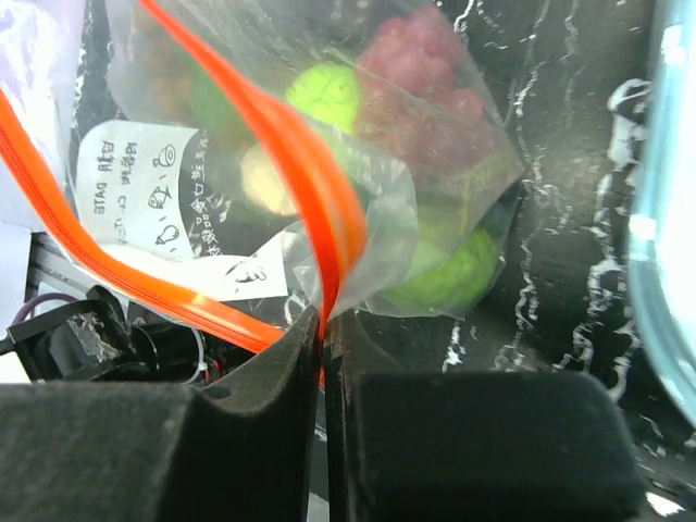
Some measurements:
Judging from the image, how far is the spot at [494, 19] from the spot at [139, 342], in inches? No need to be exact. 14 in
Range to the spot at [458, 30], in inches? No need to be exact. 11 in
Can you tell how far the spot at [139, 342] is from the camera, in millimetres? 341 mm
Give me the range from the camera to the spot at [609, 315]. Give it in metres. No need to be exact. 0.25 m
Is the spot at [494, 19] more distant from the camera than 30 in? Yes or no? no
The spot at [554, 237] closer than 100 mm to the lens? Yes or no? no
